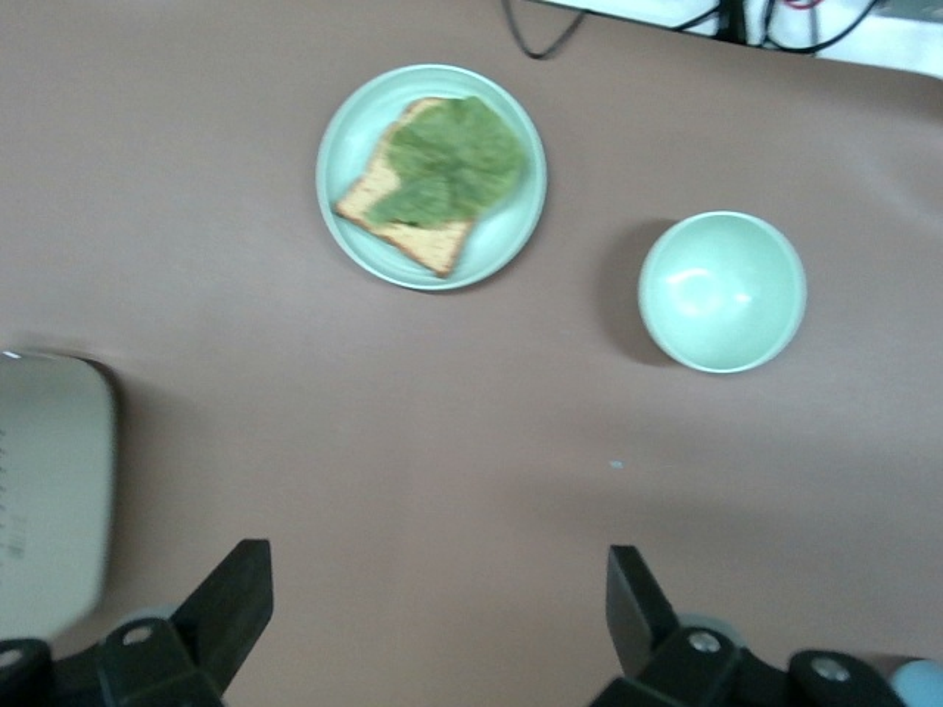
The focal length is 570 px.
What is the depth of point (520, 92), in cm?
52.6
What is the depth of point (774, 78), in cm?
52.3
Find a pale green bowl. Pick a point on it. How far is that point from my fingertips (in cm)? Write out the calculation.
Where the fingertips would meet: pixel (440, 575), depth: about 16.4 cm
Pale green bowl: pixel (722, 283), depth: about 51.6 cm
Ahead = object depth - fingertip depth = 51.6 - 16.4 = 35.2 cm
Right of the fingertips: about 23.4 cm
Down from the fingertips: about -13.1 cm
Straight-line distance = sqrt(ahead^2 + right^2 + down^2) = sqrt(35.2^2 + 23.4^2 + (-13.1)^2) = 44.3 cm
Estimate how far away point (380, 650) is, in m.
0.542
